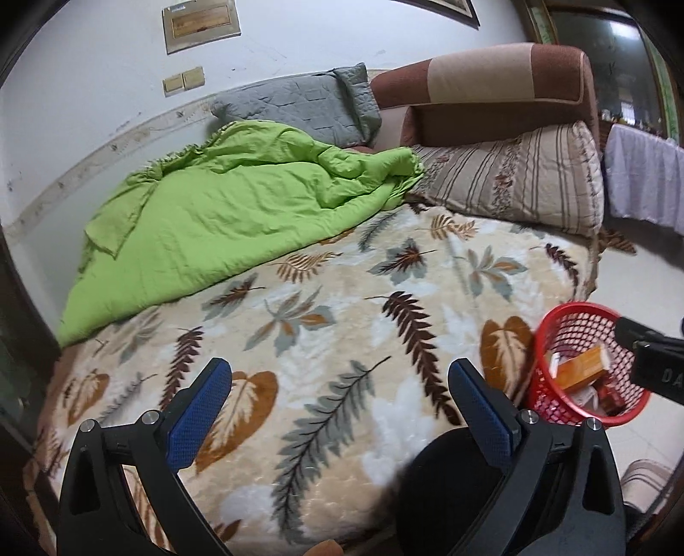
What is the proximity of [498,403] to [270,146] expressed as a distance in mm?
895

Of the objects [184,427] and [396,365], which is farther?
[396,365]

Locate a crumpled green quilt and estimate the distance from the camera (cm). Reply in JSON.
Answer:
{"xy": [222, 205], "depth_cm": 66.4}

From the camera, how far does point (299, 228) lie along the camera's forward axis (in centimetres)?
68.3

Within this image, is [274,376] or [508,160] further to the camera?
[508,160]

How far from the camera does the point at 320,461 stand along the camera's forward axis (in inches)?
8.46

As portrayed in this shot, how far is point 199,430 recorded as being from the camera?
74 mm

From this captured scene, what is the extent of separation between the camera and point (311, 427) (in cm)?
24.9

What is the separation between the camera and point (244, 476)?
20.2 cm

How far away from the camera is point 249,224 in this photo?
0.67m

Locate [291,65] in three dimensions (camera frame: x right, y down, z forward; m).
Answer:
(-0.218, -0.966, 0.841)

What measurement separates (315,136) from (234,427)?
3.223ft

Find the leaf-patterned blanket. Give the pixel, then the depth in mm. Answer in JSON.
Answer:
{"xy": [342, 300], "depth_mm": 441}

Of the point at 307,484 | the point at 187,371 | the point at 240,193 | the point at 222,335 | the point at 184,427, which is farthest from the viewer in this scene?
the point at 240,193

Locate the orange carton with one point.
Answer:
(584, 372)

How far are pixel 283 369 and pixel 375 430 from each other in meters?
0.15

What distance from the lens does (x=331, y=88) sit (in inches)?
34.18

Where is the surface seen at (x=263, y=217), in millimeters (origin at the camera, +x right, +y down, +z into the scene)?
(-214, -189, 694)

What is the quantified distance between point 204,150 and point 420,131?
2.828ft

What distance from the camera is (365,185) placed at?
769 mm

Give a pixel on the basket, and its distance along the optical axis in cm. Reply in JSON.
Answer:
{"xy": [555, 325], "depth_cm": 28.2}
